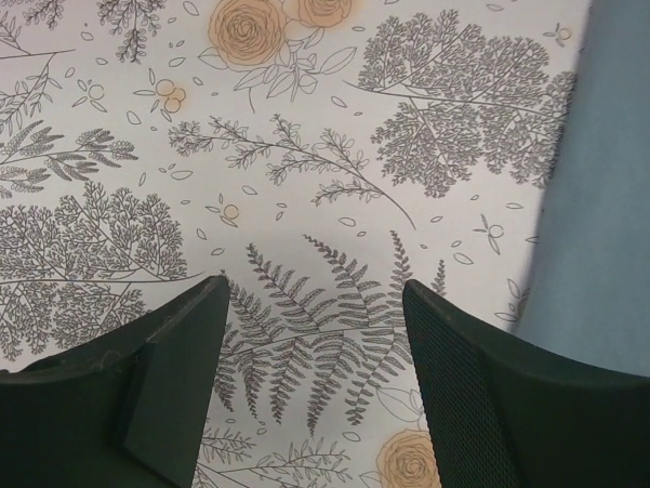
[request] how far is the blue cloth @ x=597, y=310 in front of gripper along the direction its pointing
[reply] 22 mm.
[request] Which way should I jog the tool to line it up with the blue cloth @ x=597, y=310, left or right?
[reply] Right, as far as I can tell.
